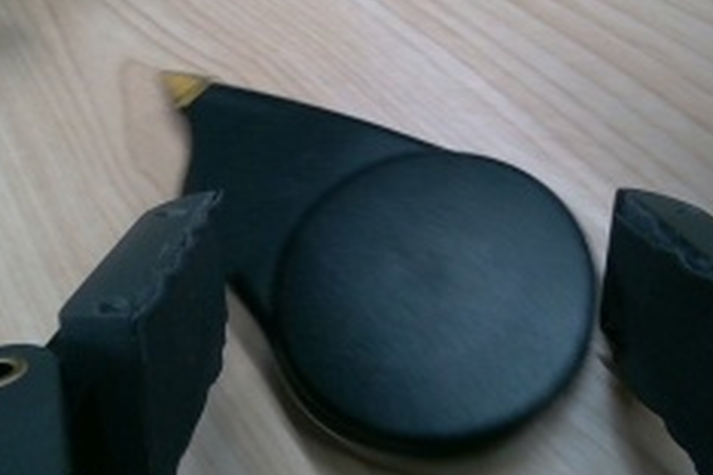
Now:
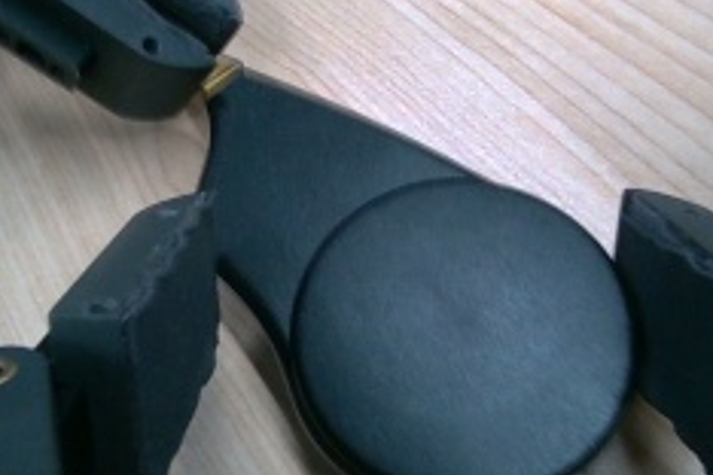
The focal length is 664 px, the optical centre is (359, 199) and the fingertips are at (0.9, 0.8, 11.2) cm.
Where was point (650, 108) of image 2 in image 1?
[585, 77]
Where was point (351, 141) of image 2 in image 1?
[316, 131]
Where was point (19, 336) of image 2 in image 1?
out of view
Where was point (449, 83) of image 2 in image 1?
[398, 64]
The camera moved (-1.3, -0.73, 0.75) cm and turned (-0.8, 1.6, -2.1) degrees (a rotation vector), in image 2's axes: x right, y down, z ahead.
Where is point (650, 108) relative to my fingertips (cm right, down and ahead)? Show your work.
Same point in image 1: (585, 77)
Lens distortion: small
Corrected for the turn = (585, 77) rotated by (0.8, -1.6, 2.1) degrees = (569, 77)
Parallax in x = 569 - 650 = -81 px
Pixels from centre = 569 - 359 = 210 px
Depth = (focal length * move right - pixels from centre * move ahead) / parallax = (664 * (-1.3) - 210 * 0.75) / (-81) = (-863.2 - 157.5) / (-81) = -1020.7 / (-81) = 12.6 cm
Right of the camera = (x - centre x) * depth / focal length = (650 - 359) * 12.6 / 664 = 5.5 cm
Down from the camera = (y - centre y) * depth / focal length = (108 - 199) * 12.6 / 664 = -1.7 cm
Offset = (right, down, depth) - fingertips = (5.5, -1.7, 12.6) - (0.9, 0.8, 11.2) = (4.6, -2.5, 1.4) cm
Would the fingertips close on that exact spot? no
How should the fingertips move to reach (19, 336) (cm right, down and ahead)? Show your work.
Same point in image 1: out of view, so can't triangulate
Depth ~ 12.0 cm
Right of the camera = (x - centre x) * depth / focal length = (19 - 359) * 12.0 / 664 = -6.1 cm
Down from the camera = (y - centre y) * depth / focal length = (336 - 199) * 12.0 / 664 = 2.5 cm
Offset = (right, down, depth) - fingertips = (-6.1, 2.5, 12.0) - (0.9, 0.8, 11.2) = (-7.0, 1.7, 0.8) cm
Would the fingertips close on that exact spot? no
